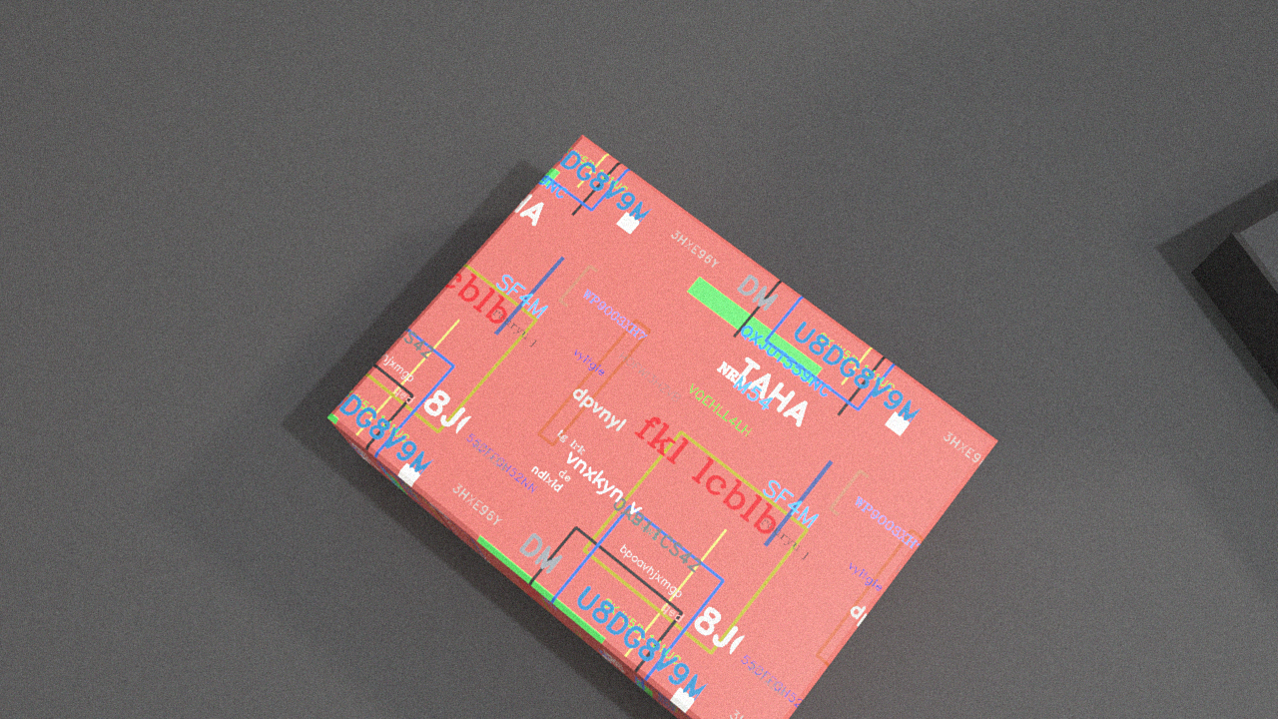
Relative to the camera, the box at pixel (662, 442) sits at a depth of 22.8 cm.
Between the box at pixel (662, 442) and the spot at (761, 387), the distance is 1.9 cm.
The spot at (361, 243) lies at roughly 26.9 cm from the camera.
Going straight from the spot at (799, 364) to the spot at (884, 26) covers 8.7 cm.
